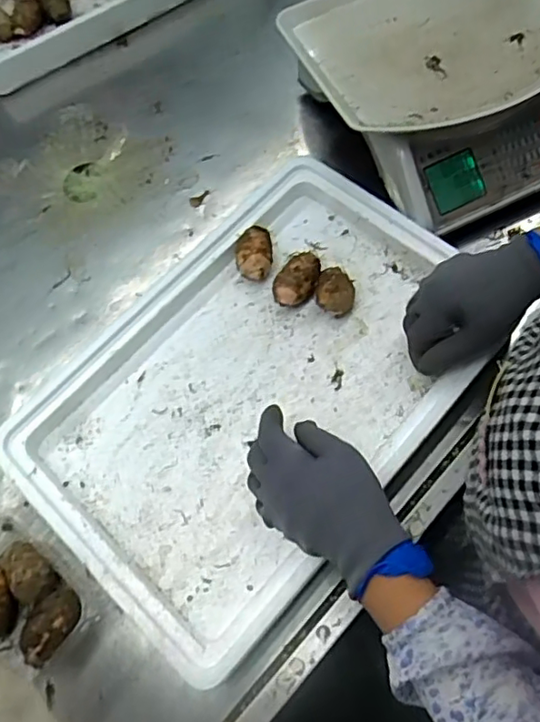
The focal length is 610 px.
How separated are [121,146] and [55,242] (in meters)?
0.15

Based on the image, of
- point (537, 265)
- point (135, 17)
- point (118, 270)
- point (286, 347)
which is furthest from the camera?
point (135, 17)

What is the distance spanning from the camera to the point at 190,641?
50.0 centimetres

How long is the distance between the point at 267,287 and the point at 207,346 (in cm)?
9.0

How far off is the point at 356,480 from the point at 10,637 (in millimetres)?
353

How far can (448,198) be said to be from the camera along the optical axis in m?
0.65

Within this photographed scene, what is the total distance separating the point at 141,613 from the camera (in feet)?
1.67

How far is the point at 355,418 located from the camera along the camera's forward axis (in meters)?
0.59

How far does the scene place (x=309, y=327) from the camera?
626 millimetres

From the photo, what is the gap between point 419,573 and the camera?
15.92 inches

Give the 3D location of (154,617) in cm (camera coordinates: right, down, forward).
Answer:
(-9.4, 20.7, 50.8)

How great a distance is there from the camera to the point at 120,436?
608mm

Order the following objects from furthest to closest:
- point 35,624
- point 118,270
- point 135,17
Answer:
point 135,17 → point 118,270 → point 35,624

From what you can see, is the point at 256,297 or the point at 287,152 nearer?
the point at 256,297

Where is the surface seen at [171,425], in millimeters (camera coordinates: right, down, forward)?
(-97, 63, 605)

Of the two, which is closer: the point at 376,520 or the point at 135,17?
the point at 376,520

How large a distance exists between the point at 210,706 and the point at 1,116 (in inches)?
30.29

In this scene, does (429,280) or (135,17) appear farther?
(135,17)

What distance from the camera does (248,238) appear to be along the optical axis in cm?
64.0

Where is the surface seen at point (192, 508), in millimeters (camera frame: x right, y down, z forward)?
(-71, 134, 569)

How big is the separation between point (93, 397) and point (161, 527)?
0.15 metres

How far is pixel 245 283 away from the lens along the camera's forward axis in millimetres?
655

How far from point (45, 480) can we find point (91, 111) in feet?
1.62
